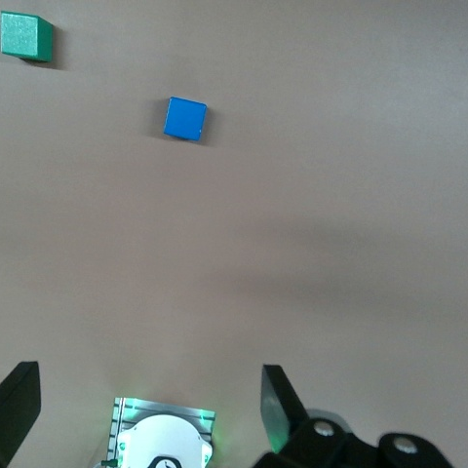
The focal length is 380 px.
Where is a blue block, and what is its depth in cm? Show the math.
Location: (184, 114)
Opposite edges: (180, 138), (188, 100)
Size in the image = √((188 - 180)² + (138 - 100)²) = 39 px
Actual size ≈ 4.9 cm
Depth = focal length × actual size / size in the image = 380 × 4.9 / 39 = 47.7 cm
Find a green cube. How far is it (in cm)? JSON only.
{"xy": [24, 33], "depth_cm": 47.5}
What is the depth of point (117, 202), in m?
0.594
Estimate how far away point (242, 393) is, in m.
0.704
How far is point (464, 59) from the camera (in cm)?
52.0
